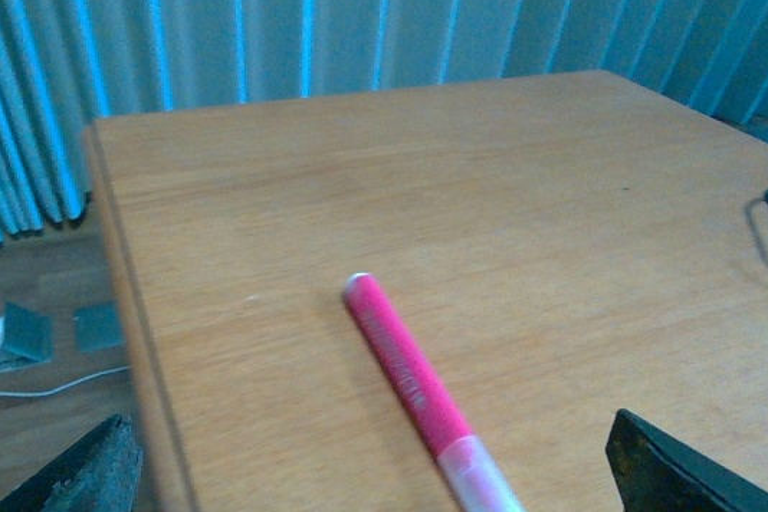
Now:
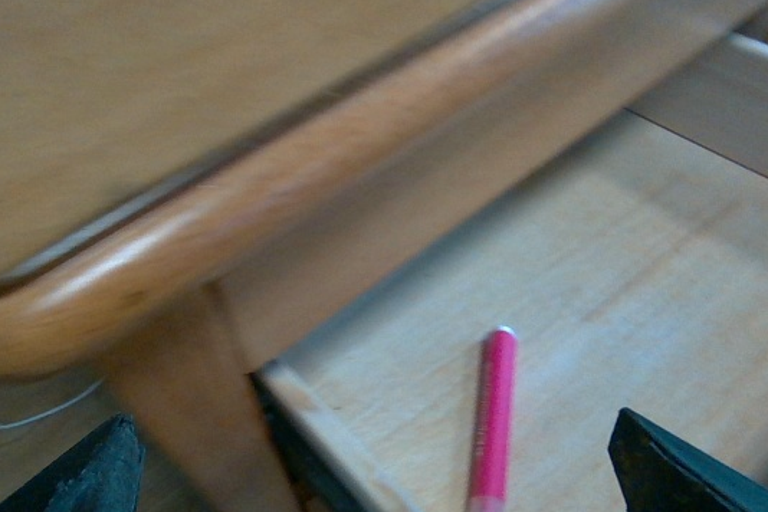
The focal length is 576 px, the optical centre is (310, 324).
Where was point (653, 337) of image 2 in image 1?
out of view
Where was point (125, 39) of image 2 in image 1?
[385, 446]
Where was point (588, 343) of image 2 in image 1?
out of view
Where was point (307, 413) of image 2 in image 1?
out of view
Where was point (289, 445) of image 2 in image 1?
out of view
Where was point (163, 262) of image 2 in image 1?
out of view
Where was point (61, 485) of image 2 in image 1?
on the gripper
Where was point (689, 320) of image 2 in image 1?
out of view
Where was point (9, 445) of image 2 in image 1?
out of view
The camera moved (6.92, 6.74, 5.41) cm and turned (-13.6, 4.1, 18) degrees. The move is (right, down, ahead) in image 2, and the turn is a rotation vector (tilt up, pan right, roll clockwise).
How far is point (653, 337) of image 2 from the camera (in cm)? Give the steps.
In image 1: out of view, so can't triangulate
Estimated depth ~ 31.4 cm
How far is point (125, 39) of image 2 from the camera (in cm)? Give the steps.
In image 1: (385, 446)
Lens distortion: small
Corrected for the turn = (385, 446) rotated by (13.6, -4.1, -18) degrees = (355, 287)
Parallax in y = 287 - 39 = 248 px
Pixels from centre = 287 - 324 = -37 px
Depth = (focal length * move down - pixels from centre * move ahead) / parallax = (576 * 6.74 - (-37) * 5.41) / 248 = (3882.24 - (-200.17)) / 248 = 4082.41 / 248 = 16.5 cm
